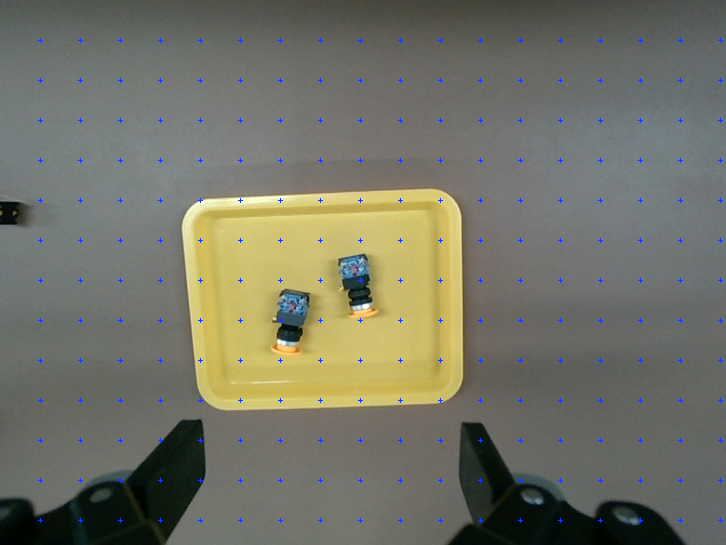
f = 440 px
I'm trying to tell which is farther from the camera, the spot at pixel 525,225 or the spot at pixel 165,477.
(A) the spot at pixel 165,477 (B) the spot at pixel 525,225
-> B
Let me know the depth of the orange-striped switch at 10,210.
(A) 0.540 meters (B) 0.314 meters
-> A
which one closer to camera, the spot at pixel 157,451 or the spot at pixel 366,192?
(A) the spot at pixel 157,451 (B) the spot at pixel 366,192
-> A
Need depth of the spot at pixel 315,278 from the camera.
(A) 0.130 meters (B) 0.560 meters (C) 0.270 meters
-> B
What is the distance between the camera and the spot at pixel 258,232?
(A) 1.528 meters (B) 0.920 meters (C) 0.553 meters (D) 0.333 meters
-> C
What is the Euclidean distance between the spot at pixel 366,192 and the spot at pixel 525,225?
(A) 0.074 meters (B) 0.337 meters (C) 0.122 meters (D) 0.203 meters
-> D
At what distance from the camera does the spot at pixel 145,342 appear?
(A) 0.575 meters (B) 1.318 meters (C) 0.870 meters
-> A
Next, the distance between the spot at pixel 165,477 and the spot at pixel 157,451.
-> 0.010 meters.
